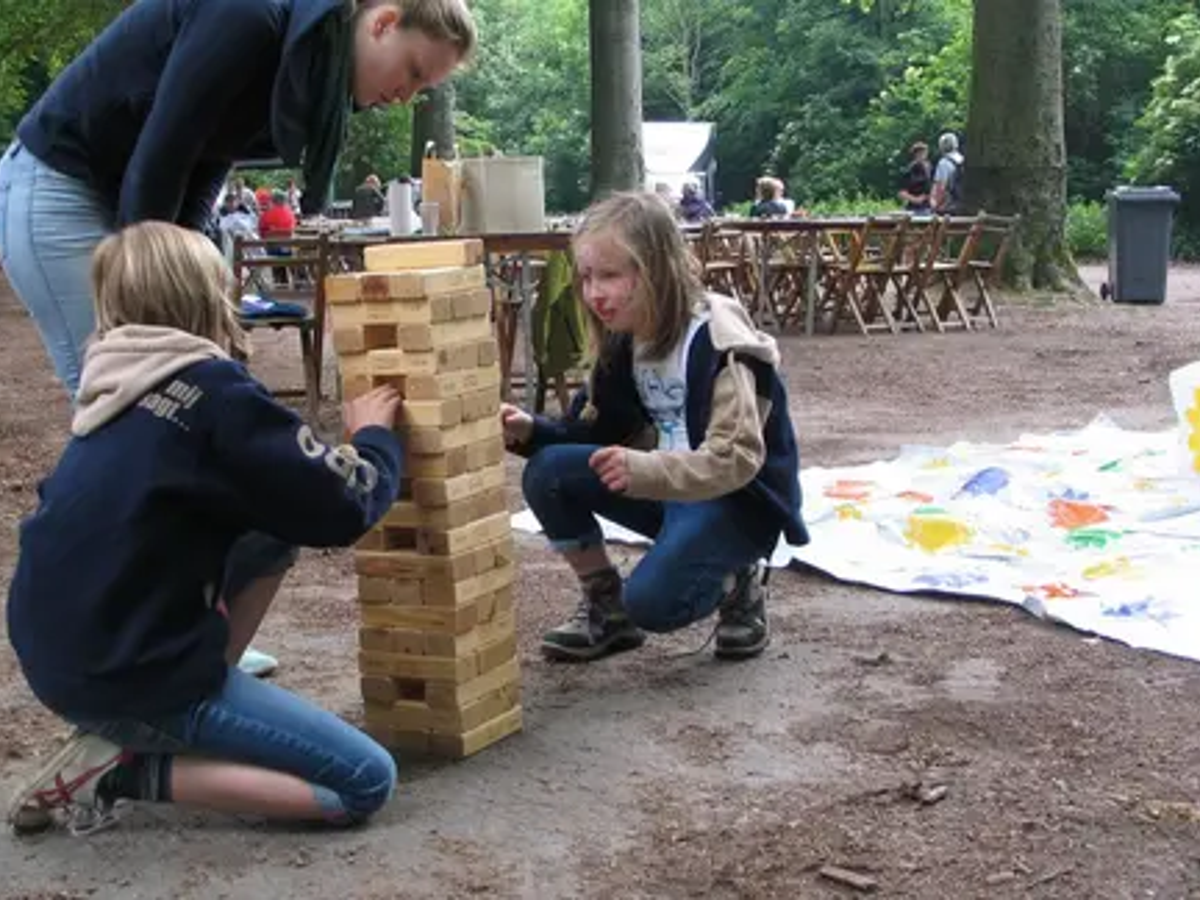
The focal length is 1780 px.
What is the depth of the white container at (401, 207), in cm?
752.0
